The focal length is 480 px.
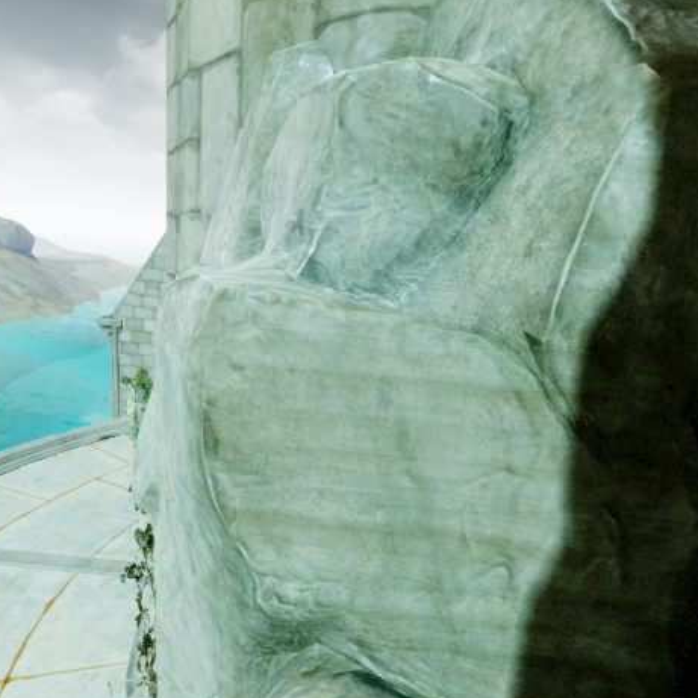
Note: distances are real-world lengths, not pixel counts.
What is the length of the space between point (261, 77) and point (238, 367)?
1615mm

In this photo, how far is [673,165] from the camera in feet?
3.50

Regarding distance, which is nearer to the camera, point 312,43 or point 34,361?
point 312,43

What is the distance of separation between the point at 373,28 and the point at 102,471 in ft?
26.2

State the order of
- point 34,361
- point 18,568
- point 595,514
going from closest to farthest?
point 595,514 → point 18,568 → point 34,361

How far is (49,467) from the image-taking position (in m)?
7.87

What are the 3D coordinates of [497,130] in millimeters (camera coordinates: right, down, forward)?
(374, -549, 1232)

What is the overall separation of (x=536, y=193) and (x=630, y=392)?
0.53 m

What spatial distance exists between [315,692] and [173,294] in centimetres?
107

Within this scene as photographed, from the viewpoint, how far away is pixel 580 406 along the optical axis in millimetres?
1119

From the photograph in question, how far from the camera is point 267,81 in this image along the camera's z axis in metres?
2.06

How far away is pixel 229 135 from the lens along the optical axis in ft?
7.91

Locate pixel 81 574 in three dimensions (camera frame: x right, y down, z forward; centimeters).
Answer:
(-307, 258, 548)

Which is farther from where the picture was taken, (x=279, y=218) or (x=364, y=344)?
(x=279, y=218)

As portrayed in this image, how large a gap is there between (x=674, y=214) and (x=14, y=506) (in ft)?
26.8

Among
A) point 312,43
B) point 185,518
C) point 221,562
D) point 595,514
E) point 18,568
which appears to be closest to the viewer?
point 595,514

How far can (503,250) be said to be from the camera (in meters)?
1.23

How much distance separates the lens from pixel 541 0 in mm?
1316

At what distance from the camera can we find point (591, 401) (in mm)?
1120

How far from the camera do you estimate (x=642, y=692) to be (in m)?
1.11

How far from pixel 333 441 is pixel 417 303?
0.48m

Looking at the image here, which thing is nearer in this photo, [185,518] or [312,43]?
[185,518]

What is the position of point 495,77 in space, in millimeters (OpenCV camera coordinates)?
(385, -710, 1283)
